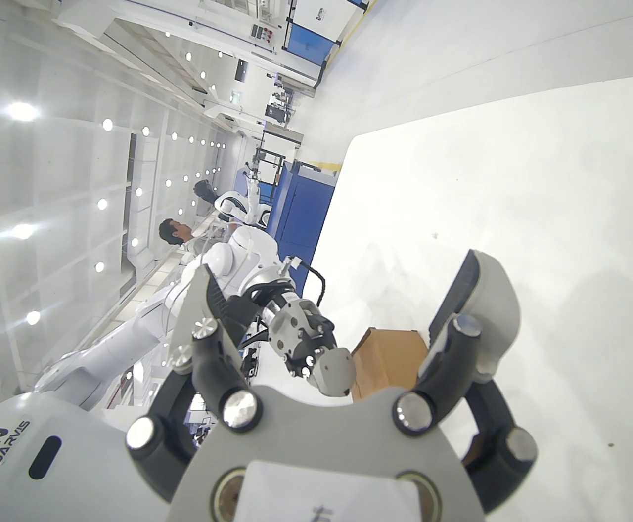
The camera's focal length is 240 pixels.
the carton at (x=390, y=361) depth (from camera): 27.7 cm
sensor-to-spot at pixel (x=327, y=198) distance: 111.0 cm
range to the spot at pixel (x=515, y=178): 24.8 cm
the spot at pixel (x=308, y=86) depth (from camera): 551.6 cm
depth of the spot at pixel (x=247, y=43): 413.9 cm
